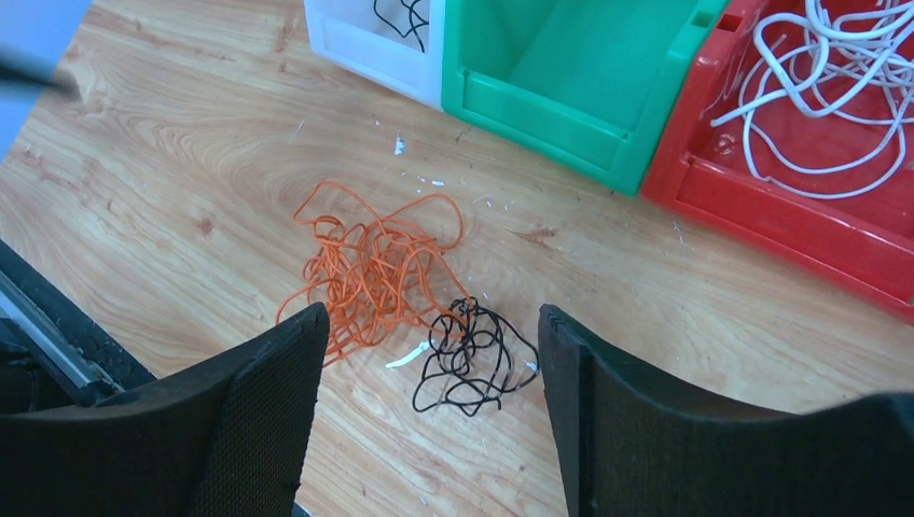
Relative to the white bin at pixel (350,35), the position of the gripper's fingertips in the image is lower.
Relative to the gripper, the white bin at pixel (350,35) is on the left.
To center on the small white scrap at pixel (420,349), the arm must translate left.
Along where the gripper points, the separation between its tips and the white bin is 8.4 inches.
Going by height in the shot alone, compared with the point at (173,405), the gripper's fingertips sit higher.
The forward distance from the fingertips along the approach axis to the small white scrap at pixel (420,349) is 2.0 inches.
